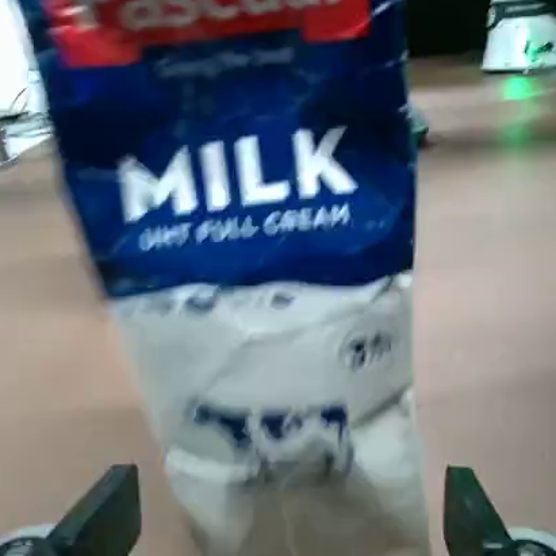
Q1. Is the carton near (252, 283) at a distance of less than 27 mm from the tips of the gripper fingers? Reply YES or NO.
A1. NO

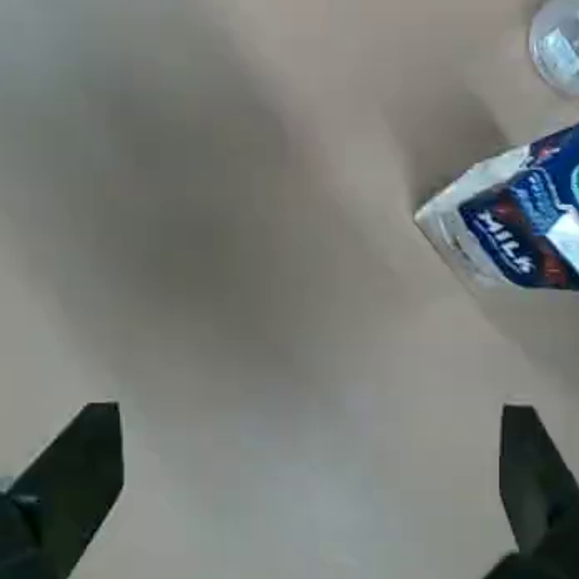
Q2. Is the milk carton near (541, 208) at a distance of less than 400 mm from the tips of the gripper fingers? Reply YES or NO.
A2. YES

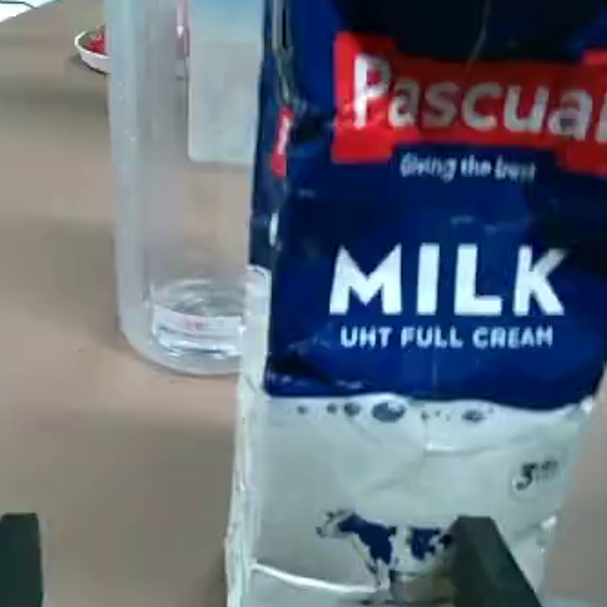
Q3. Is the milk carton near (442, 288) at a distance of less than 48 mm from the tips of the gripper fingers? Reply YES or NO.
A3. NO

